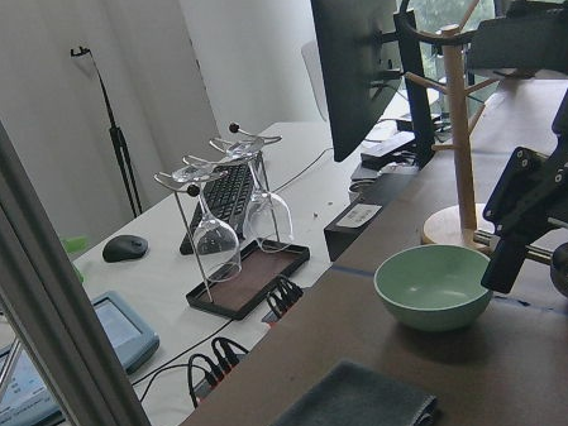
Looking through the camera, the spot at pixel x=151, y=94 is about 103.7 inches away.
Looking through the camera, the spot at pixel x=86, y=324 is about 19.4 inches away.
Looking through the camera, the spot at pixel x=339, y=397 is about 23.9 inches away.
